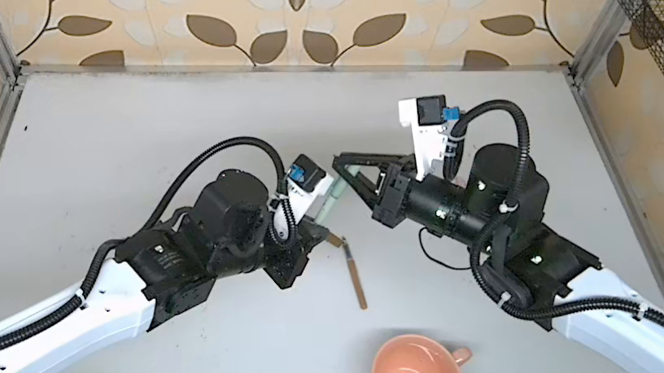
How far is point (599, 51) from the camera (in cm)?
118.7
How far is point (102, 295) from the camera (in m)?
0.520
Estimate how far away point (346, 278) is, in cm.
93.9
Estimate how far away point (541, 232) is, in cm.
61.4
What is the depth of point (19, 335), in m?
0.468
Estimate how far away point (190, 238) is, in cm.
60.0
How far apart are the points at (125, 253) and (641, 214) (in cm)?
94.8
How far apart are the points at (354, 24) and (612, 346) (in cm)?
78.2
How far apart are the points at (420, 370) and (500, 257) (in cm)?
32.6
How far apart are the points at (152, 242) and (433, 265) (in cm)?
31.8
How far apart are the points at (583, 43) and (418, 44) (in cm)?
32.6
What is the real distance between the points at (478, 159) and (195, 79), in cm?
72.8
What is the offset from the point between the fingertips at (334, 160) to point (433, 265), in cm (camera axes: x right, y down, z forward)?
10.5, 11.6, -4.8
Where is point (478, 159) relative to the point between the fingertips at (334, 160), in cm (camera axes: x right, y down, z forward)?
12.2, -0.8, -14.1
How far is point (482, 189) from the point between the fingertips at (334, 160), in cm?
20.0
